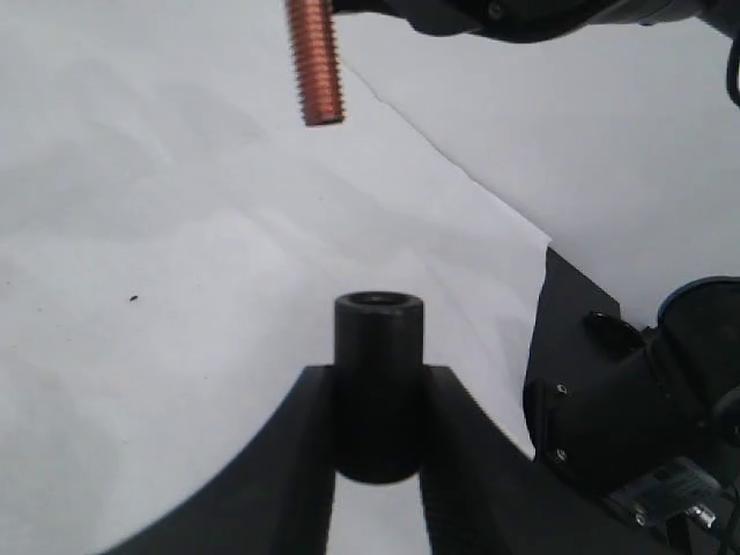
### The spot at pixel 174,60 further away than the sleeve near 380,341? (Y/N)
Y

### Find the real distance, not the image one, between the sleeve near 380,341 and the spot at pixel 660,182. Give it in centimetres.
56.4cm

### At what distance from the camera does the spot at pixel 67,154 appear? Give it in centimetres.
The spot at pixel 67,154 sits about 32.4cm away.

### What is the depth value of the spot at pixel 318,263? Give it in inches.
Approximately 15.2in.

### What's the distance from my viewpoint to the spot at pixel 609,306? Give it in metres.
Approximately 0.633m.

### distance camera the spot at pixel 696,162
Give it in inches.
It's about 22.1in away.

